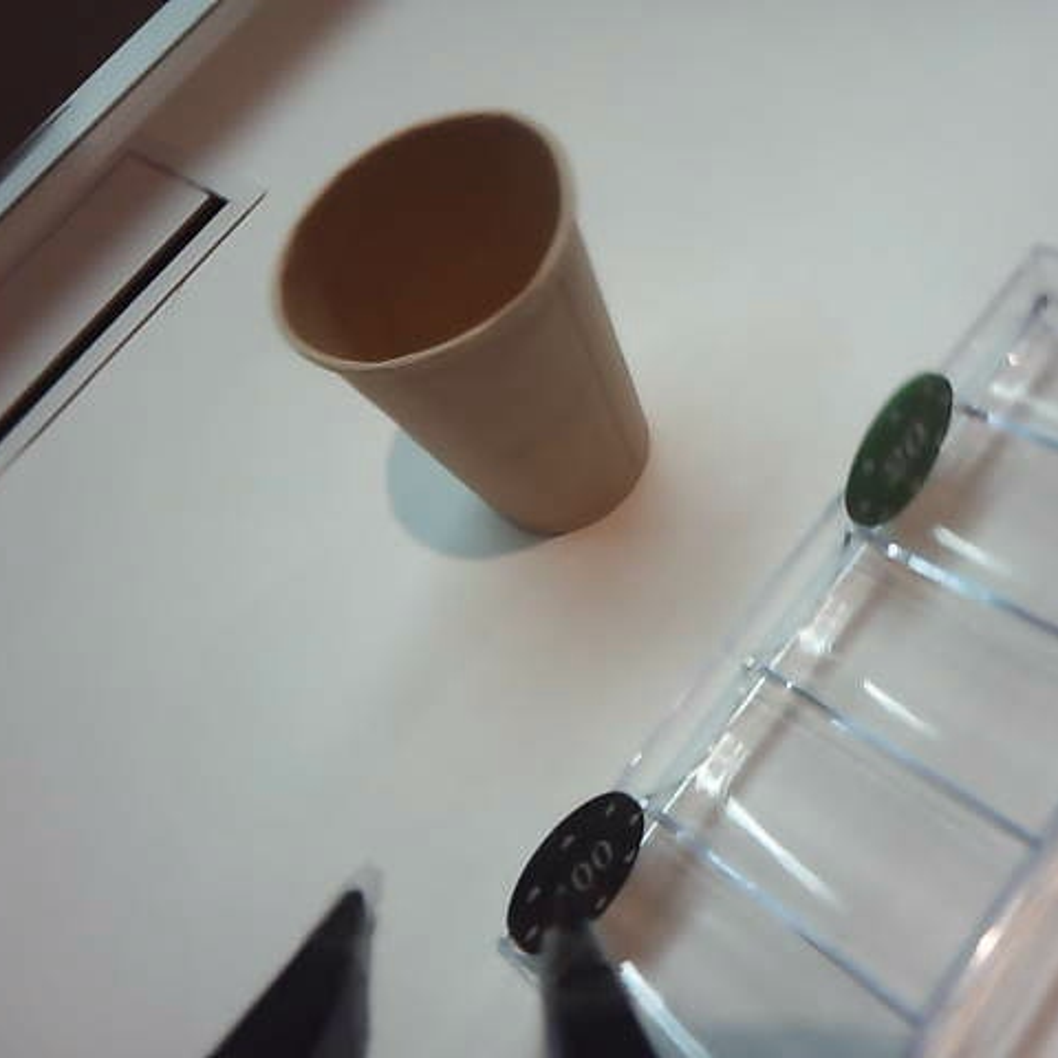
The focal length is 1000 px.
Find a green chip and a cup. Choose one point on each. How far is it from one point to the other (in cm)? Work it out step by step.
Green chip: pixel (895, 457), depth ~ 22.8 cm
Cup: pixel (435, 276), depth ~ 25.6 cm
Gap in the image plane ~ 11.9 cm
Depth gap = 25.6 - 22.8 = 2.8 cm
Straight-line distance = sqrt(gap in the image plane**2 + depth gap**2) = sqrt(11.9**2 + 2.8**2) = 12.2 cm
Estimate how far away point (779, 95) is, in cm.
33.7
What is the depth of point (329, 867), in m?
0.26
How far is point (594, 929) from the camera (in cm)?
22.6
